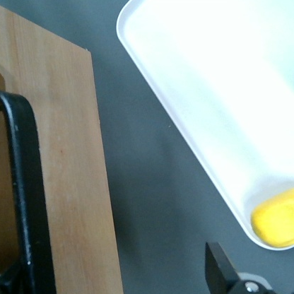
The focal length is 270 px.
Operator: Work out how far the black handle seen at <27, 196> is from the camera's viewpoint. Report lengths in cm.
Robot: 11.9
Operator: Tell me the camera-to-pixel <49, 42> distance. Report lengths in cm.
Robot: 20.6
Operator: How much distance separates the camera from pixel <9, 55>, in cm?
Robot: 17.4
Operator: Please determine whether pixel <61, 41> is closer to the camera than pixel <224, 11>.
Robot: Yes.
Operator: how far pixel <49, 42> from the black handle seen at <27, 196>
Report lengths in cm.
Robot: 13.6
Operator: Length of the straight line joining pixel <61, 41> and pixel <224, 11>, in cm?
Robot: 22.2
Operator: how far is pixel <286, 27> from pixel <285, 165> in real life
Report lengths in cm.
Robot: 15.5
